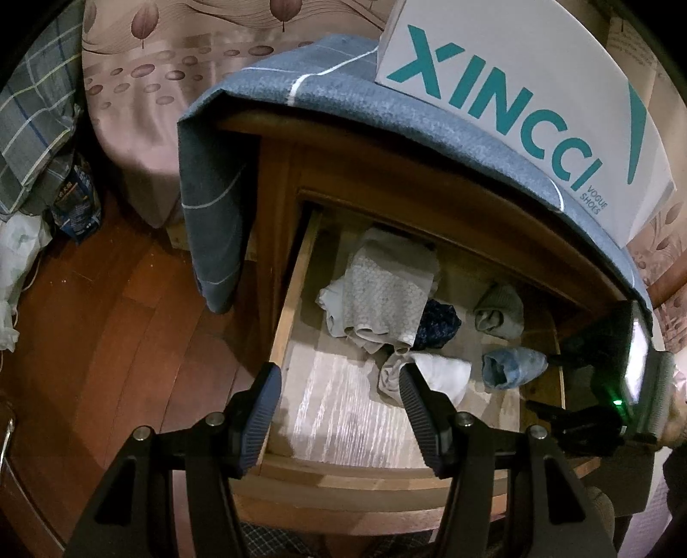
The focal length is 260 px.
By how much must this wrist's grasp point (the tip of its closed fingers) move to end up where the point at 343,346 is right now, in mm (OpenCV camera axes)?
(5, 21, 148)

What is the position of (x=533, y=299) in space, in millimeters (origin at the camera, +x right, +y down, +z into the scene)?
(324, 8, 351)

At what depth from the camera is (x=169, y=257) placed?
554 millimetres

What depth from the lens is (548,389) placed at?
0.877 feet

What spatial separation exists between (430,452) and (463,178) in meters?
0.123

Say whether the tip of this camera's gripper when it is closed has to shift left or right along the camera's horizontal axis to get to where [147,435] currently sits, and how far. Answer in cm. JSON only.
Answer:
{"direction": "left", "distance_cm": 5.9}

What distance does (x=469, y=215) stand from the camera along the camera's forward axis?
15.6 centimetres

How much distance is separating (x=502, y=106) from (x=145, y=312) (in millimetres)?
674

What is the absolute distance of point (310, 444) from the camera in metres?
0.223

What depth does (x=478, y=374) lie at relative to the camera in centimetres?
30.5

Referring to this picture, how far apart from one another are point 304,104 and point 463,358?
0.329 metres

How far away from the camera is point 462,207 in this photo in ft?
0.499

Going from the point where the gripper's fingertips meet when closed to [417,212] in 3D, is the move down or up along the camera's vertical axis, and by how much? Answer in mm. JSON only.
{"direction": "up", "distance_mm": 90}

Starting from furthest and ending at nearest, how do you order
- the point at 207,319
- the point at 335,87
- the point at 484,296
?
the point at 207,319, the point at 484,296, the point at 335,87

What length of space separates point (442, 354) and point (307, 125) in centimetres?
29.0

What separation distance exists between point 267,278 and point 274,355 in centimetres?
11.1

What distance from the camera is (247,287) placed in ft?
1.884

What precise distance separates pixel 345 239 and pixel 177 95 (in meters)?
0.435

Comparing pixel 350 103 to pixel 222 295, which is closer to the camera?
pixel 350 103

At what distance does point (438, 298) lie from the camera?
341 mm

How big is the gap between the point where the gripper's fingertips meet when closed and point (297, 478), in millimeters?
99

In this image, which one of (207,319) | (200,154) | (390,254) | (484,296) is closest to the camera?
(200,154)

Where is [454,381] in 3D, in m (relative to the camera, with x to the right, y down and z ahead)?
(0.117, 0.088, 0.240)

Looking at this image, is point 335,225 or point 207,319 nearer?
point 335,225

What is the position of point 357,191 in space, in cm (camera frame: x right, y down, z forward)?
(1.2, -6.8, 16.3)

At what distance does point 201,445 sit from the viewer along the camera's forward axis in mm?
59

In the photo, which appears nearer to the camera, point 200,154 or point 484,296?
point 200,154
